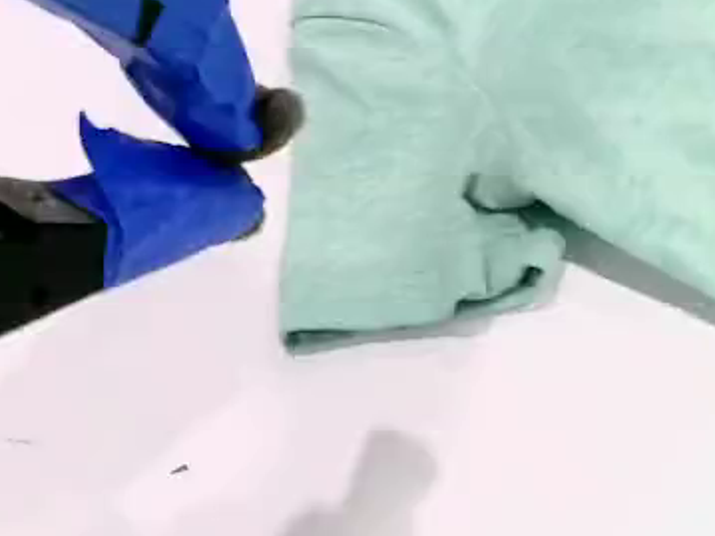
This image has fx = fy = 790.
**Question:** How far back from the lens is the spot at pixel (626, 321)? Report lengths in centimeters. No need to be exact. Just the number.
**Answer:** 16

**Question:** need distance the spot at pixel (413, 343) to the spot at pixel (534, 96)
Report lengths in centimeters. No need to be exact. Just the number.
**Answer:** 6

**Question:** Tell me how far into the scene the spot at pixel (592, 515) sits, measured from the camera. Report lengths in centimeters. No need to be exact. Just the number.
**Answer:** 15

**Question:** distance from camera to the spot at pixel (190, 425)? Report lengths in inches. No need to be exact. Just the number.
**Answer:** 8

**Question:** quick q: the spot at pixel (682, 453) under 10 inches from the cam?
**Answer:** yes

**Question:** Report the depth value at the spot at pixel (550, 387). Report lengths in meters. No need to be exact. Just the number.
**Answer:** 0.16

